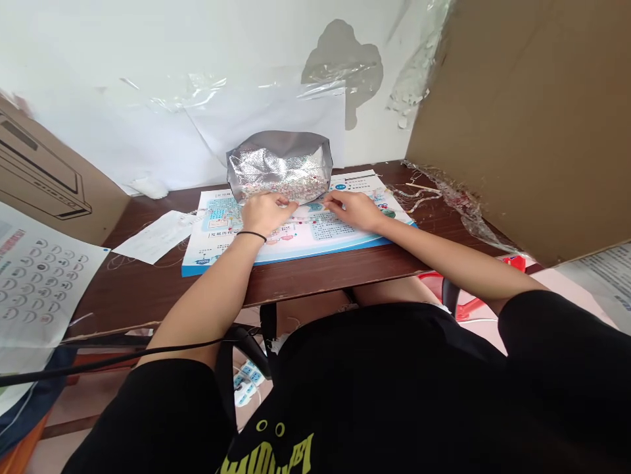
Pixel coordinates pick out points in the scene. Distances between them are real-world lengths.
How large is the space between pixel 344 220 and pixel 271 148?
25.0cm

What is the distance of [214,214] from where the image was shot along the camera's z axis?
0.46 metres

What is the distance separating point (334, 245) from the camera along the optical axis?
0.37 meters

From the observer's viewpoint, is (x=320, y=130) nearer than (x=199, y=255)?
No

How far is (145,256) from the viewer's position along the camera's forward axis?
1.312 feet

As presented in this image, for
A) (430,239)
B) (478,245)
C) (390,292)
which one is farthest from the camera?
(390,292)

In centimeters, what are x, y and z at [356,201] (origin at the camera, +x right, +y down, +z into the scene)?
(6.7, -7.6, 33.3)

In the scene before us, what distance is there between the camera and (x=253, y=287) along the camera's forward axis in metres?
0.34

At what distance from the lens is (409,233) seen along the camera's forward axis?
12.44 inches

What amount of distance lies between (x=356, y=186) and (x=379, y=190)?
0.06 m

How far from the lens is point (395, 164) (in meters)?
0.54

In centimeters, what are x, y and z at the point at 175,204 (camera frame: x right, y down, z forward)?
(-33.5, -10.3, 53.1)

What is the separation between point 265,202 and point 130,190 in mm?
349

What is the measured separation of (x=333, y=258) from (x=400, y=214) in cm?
18.2

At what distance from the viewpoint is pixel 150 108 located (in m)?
0.38

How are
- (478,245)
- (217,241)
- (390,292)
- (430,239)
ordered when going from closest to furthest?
(430,239), (478,245), (217,241), (390,292)

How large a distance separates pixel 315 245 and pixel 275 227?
0.269 ft

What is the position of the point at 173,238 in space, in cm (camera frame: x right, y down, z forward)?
(-27.1, 0.4, 42.3)

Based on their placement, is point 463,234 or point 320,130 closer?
point 463,234

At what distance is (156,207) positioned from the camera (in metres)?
0.54

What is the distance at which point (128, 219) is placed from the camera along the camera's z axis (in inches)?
19.58

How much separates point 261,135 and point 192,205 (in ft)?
0.93

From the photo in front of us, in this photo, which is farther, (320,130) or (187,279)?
(320,130)
